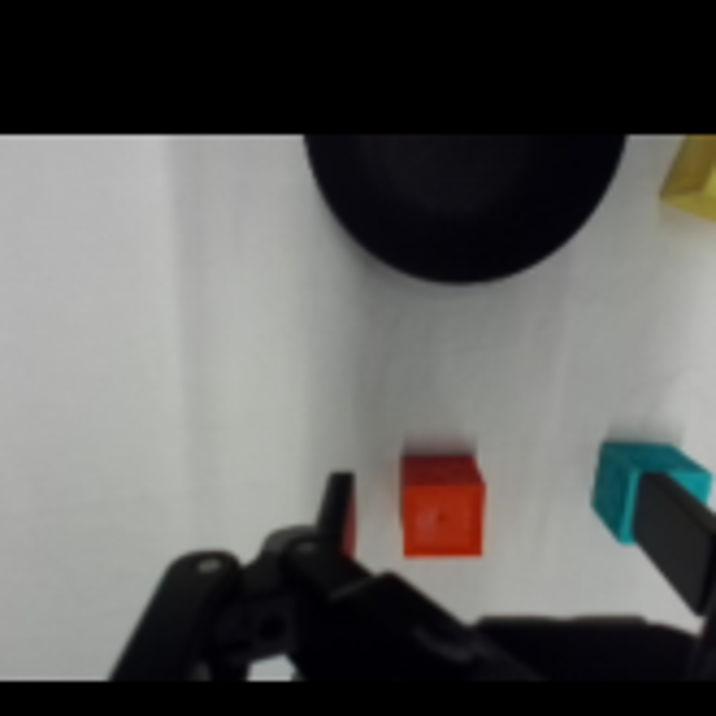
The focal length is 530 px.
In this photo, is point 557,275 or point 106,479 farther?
point 106,479

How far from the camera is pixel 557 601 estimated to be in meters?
0.413

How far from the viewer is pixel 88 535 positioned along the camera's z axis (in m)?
0.428

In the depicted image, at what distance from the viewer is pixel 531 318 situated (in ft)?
1.223

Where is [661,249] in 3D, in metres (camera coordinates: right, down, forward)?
(0.212, -0.076, 0.358)

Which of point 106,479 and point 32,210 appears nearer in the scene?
point 32,210

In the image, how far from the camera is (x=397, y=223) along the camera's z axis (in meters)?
0.346

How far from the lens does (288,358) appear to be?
0.390 meters

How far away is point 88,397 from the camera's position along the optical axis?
40.6 cm

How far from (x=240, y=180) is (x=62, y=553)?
32.5cm

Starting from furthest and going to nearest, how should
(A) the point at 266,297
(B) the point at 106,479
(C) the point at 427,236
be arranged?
(B) the point at 106,479
(A) the point at 266,297
(C) the point at 427,236

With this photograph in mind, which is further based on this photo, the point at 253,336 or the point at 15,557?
the point at 15,557

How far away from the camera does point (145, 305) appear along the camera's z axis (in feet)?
1.281

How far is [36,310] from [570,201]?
1.198 feet

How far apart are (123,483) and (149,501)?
0.023m

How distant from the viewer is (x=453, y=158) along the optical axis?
0.355 metres

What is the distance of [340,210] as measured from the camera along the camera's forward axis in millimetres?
315

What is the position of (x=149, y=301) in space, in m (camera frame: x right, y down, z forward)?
(-0.145, -0.038, 0.390)

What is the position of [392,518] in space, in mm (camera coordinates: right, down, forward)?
(28, 129, 409)

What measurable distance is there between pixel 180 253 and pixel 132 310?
5.4cm

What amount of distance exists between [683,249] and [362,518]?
308mm

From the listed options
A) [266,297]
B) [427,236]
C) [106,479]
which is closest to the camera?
[427,236]

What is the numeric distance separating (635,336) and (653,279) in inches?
1.60
